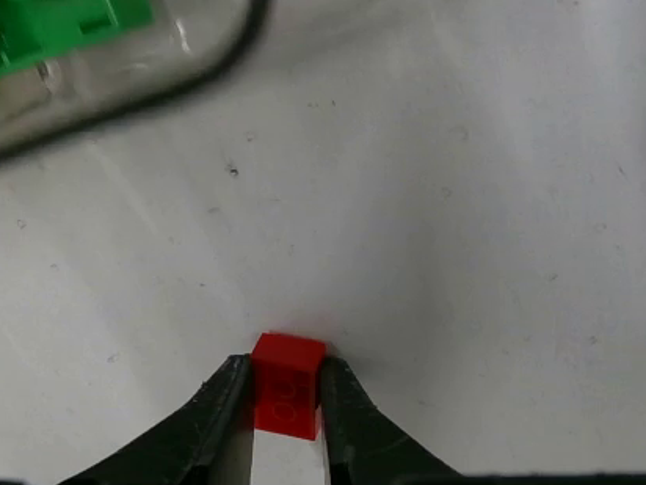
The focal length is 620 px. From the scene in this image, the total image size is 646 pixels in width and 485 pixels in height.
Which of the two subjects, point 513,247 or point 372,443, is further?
point 513,247

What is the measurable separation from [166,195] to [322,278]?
0.039 metres

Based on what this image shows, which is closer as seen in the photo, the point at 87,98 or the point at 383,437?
the point at 383,437

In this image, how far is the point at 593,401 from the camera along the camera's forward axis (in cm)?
13.2

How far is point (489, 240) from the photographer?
12.1cm

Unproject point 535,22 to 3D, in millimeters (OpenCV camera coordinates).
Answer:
(34, -35, 101)

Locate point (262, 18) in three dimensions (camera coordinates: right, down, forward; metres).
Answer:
(-0.011, -0.040, 0.113)

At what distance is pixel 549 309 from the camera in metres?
0.125

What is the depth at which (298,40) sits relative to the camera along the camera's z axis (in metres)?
0.113

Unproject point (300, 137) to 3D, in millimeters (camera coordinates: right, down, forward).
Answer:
(-4, -20, 122)

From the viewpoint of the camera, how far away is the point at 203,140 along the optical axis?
0.128 meters

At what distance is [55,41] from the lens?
114 mm

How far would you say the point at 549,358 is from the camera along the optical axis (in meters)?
0.130

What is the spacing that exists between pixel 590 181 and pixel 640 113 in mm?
13

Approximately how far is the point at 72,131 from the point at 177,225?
0.030 m

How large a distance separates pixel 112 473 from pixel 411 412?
8.7 centimetres

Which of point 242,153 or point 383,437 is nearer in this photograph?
point 383,437

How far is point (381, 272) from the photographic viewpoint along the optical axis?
0.131 meters

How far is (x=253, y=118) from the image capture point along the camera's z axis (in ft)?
0.402

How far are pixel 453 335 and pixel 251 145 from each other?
59 millimetres

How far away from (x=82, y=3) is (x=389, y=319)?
0.086 meters
